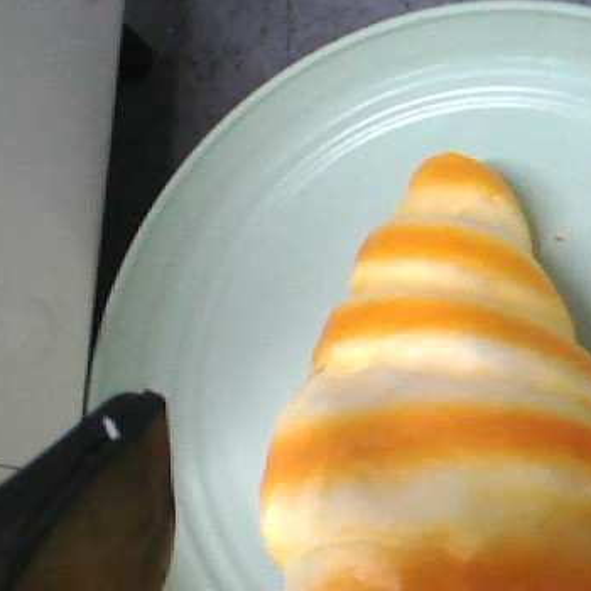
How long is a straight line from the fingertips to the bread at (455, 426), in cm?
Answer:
4.0 cm
